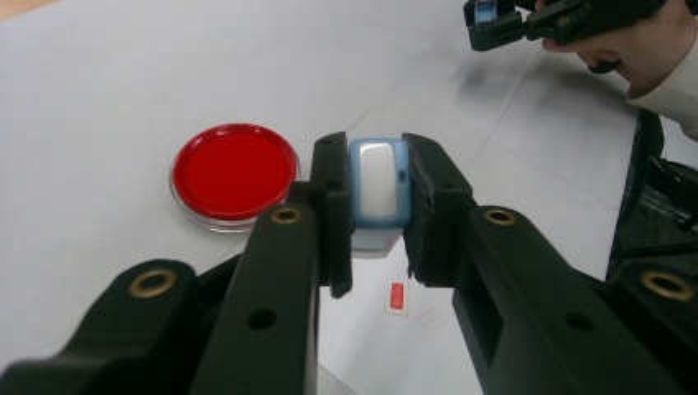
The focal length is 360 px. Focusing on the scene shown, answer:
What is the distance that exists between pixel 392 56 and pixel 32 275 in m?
0.310

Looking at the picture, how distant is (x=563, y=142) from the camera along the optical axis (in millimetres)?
299

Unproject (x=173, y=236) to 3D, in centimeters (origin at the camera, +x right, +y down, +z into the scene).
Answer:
(-10.3, 2.3, 20.9)

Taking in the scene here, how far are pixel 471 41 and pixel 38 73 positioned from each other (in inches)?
13.35

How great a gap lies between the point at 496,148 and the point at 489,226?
0.231 metres

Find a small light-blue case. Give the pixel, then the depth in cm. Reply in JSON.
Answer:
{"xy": [379, 193], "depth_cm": 10.0}

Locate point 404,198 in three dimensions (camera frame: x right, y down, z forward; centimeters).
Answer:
(1.5, 0.0, 9.9)

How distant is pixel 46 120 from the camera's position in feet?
0.802

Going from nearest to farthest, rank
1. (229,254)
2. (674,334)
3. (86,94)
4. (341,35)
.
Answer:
(674,334)
(229,254)
(86,94)
(341,35)

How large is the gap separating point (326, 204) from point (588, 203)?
0.843 ft

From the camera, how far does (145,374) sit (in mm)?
48

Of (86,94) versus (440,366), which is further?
(86,94)

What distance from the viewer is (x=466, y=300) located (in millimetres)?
83

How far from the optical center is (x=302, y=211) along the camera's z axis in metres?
0.081

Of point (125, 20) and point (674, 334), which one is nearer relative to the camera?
point (674, 334)

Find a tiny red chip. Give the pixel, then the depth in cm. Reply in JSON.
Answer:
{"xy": [397, 295], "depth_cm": 20.4}

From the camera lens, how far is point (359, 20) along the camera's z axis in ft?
1.208

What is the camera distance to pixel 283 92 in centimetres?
29.0

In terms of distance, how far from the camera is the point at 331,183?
0.289ft
